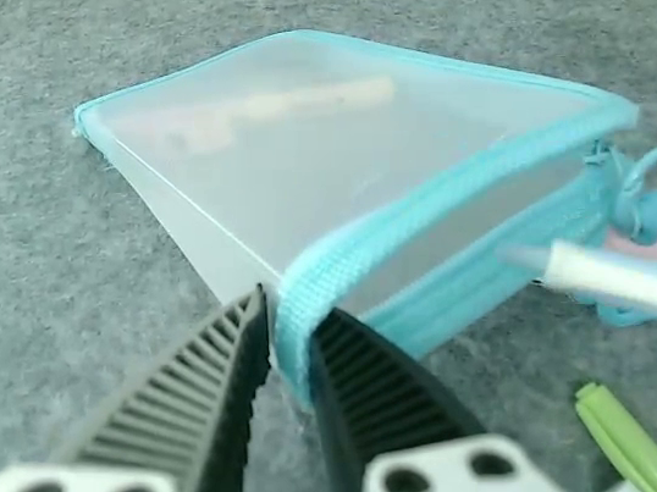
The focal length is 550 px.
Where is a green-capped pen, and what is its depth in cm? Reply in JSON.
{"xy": [622, 440], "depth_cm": 15.9}
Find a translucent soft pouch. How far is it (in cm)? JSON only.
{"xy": [353, 175], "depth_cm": 20.7}
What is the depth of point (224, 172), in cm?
21.5
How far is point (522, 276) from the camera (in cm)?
14.9
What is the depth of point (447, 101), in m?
0.226
